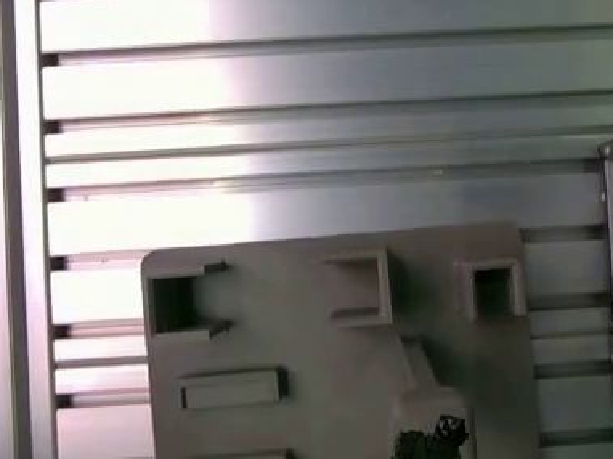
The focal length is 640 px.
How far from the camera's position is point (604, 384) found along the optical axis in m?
0.355

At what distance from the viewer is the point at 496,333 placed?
355 millimetres

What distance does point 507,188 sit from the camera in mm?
360

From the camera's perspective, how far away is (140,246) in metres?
0.383

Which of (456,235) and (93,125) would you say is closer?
(456,235)

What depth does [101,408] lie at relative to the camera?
385mm

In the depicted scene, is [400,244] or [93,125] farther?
[93,125]

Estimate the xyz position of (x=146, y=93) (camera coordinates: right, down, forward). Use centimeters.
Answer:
(-9.2, -8.0, 38.3)

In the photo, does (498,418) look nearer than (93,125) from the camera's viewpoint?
Yes

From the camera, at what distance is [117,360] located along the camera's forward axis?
1.262 feet

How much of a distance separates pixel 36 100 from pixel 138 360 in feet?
0.535

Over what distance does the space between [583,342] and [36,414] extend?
0.320 m

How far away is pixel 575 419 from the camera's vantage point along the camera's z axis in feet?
1.170

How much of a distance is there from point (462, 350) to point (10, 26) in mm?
327

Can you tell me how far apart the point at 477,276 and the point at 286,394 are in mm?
126

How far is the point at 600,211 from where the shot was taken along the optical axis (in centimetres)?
35.4

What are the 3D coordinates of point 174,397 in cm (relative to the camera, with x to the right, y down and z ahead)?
(-7.4, 9.5, 37.4)
